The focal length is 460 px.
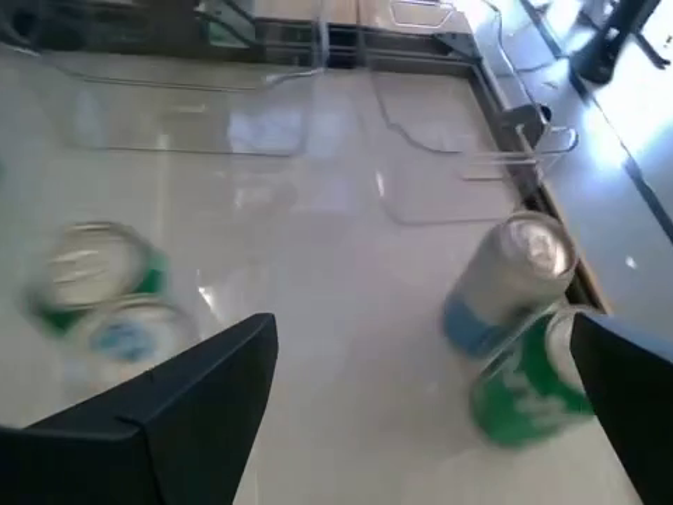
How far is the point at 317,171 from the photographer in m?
0.479

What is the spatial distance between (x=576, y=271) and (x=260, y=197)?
1.045 feet

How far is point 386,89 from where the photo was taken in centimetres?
57.8

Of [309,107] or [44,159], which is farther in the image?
[309,107]

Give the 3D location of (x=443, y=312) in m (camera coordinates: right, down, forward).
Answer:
(0.096, 0.053, 0.401)

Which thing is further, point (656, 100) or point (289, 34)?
point (656, 100)

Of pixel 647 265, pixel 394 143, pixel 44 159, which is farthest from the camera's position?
pixel 647 265

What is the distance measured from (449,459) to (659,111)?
293.0cm

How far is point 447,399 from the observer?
0.357 m

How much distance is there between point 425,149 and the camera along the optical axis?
0.520 m

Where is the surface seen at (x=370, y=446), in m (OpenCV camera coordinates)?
(0.026, 0.141, 0.331)

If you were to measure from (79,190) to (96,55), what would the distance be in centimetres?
19.6

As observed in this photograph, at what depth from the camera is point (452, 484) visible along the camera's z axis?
1.056 feet

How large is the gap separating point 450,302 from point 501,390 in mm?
81

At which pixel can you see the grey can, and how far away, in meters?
(519, 281), 0.280 meters

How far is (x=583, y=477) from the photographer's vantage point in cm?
33.4

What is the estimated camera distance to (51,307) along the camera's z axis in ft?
0.788

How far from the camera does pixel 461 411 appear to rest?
0.353 metres

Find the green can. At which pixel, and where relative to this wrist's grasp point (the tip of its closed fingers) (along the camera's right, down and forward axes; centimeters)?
(533, 386), offset (9.4, 6.0, 15.0)
